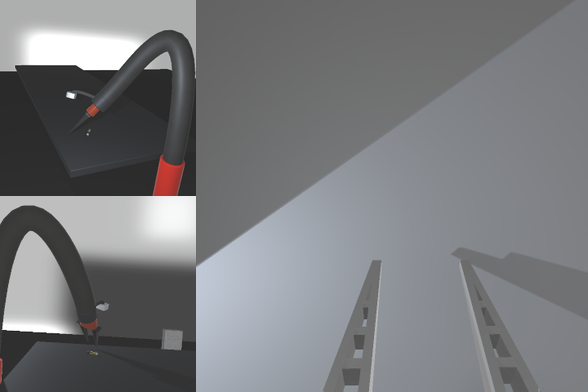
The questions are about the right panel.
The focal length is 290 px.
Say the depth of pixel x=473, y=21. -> 98.7 centimetres.
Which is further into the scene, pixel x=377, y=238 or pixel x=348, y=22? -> Pixel x=348, y=22.
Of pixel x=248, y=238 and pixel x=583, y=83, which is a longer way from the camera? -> Pixel x=248, y=238.
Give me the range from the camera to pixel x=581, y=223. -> 14.2 centimetres.
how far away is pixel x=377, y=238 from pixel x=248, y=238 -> 8.7 centimetres.
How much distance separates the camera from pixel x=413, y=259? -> 16.3 centimetres.
